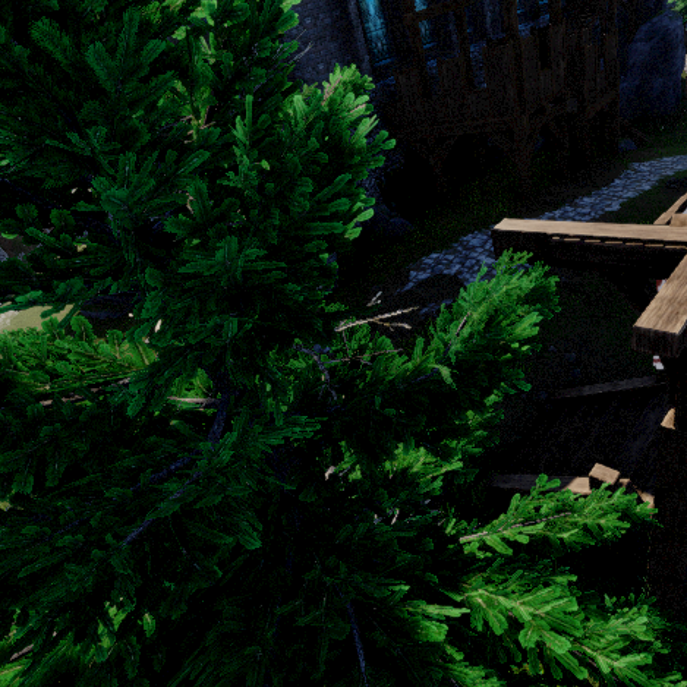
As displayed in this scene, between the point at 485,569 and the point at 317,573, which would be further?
the point at 485,569

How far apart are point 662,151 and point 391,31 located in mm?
15402

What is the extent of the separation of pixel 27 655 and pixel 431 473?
11.4 ft

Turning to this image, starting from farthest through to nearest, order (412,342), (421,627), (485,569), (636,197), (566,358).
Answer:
1. (636,197)
2. (412,342)
3. (566,358)
4. (485,569)
5. (421,627)

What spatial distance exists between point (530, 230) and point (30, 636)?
14.2 ft

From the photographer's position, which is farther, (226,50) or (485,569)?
(485,569)

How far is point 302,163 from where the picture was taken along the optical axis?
142cm

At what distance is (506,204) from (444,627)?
17476mm

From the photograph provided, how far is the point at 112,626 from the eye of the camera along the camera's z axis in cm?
115

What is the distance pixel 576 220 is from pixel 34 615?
17.0 metres

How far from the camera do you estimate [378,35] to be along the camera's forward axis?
1968 centimetres

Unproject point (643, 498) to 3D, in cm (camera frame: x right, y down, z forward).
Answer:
(493, 255, 735)

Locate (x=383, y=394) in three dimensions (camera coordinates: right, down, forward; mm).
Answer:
(244, 306, 2740)

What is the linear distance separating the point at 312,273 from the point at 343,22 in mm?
20525

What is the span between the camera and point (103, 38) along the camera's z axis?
61.3 inches

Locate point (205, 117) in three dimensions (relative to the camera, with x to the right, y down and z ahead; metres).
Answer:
(-0.65, -1.07, 2.29)

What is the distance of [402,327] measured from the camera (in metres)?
13.8

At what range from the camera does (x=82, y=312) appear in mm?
31181

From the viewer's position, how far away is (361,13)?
735 inches

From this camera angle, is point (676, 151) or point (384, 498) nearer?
point (384, 498)

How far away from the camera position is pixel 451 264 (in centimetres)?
1507

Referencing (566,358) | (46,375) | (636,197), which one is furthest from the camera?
(636,197)

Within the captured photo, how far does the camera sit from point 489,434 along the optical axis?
212 inches
